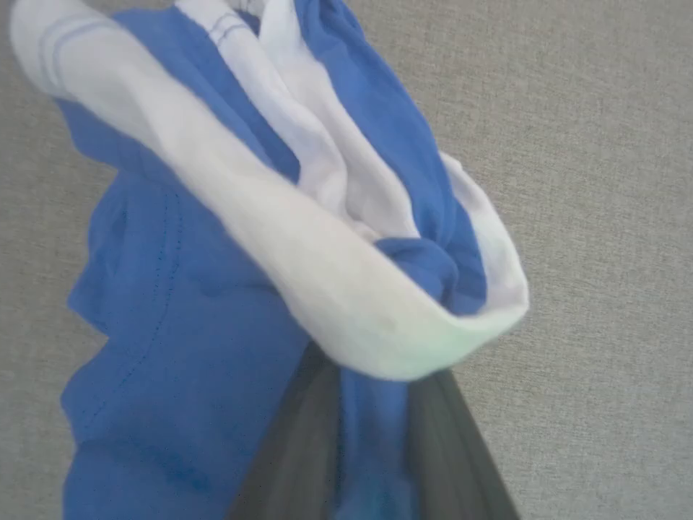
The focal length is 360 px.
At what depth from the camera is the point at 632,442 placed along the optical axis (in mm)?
170

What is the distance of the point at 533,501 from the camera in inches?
6.50

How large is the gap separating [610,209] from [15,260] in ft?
0.889

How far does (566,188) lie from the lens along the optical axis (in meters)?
0.167

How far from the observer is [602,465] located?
16.8 cm

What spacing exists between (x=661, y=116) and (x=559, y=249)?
0.311 ft

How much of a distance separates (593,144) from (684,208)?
6.1cm

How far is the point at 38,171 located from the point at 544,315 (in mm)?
233

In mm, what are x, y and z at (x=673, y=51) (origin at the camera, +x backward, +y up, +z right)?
(-179, 114, 178)

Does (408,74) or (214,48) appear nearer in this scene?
(214,48)

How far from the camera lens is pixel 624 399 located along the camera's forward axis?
169mm

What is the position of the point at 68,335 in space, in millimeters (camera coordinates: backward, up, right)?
(-151, -32, -117)

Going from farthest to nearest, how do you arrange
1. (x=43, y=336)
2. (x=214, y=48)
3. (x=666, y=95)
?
(x=666, y=95), (x=43, y=336), (x=214, y=48)

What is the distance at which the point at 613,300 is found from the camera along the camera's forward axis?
16.9cm

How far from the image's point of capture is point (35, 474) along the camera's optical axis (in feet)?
0.505

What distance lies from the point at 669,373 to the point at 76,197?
11.52 inches

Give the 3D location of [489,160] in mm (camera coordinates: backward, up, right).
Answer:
(-164, 46, 67)

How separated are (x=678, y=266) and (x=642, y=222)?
0.032m

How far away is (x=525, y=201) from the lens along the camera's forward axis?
0.164 m

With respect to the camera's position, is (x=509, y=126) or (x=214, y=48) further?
(x=509, y=126)

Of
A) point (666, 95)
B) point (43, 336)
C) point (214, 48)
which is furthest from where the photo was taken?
point (666, 95)

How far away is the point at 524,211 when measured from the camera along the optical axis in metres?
0.164

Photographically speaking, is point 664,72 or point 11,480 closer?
point 11,480
